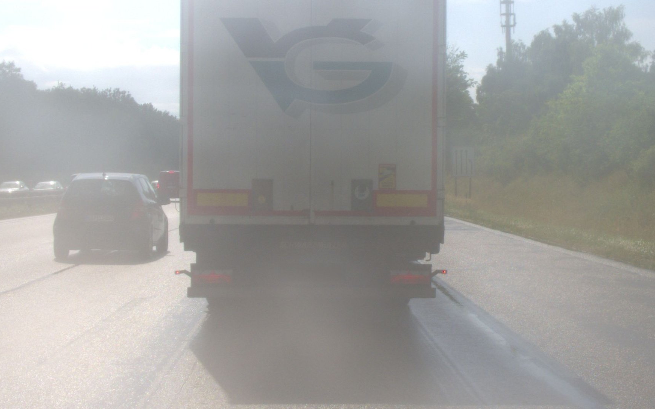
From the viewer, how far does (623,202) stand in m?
52.6

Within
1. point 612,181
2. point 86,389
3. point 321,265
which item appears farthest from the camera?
point 612,181

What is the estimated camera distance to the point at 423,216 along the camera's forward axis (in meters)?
12.2

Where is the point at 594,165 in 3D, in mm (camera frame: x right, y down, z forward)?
(14049, -2032, 68365)

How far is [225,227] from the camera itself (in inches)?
486

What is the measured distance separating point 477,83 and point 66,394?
16.6 ft

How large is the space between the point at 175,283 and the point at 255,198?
1.09 meters

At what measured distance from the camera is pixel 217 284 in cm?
1236

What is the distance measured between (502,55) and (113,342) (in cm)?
446

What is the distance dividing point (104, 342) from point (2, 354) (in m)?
1.12

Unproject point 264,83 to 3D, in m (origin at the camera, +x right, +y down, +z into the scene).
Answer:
(-0.59, -1.13, 12.20)

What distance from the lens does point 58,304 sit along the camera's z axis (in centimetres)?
1540

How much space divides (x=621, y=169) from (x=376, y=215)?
50.7 meters

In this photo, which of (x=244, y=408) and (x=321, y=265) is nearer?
(x=244, y=408)

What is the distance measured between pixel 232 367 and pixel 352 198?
2736 mm

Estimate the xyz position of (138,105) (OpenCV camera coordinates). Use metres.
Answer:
(-1.75, -0.91, 11.98)

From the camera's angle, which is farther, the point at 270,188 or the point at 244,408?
the point at 270,188

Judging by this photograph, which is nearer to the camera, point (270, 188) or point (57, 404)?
point (57, 404)

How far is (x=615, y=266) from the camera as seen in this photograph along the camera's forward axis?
22444 millimetres

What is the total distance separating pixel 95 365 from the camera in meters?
10.5

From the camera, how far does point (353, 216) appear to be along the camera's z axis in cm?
1222

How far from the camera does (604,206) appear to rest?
2110 inches

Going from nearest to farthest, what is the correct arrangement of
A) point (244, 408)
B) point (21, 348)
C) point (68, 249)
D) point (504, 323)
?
point (244, 408) < point (21, 348) < point (504, 323) < point (68, 249)
